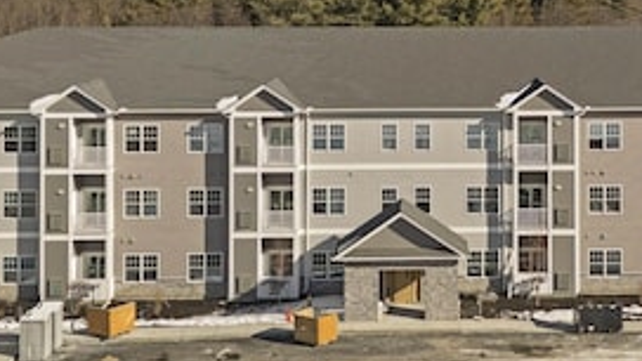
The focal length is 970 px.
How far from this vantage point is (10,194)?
47146mm

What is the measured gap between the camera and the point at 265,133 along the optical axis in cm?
4613

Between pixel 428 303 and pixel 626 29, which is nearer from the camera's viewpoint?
pixel 428 303

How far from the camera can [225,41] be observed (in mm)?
52220

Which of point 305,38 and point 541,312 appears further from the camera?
point 305,38

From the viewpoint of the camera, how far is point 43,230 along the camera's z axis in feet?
152

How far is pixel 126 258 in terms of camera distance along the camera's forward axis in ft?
155

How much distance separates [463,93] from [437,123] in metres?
2.03

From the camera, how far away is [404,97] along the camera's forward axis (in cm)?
4628

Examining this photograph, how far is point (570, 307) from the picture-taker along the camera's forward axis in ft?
142

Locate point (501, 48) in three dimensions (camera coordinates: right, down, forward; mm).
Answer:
(9262, -6797, 49186)

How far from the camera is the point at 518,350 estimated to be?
36.9 m

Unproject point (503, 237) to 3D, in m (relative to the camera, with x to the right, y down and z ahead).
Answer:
(8.58, 2.67, 45.16)

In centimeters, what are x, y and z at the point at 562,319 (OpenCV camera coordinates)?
(1037, 600, 4111)

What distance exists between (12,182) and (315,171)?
13735 millimetres

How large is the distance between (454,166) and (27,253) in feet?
65.6

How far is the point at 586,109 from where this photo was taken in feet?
145

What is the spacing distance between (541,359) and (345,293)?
32.0 feet

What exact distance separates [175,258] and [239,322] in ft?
18.8

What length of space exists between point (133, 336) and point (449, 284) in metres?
13.2
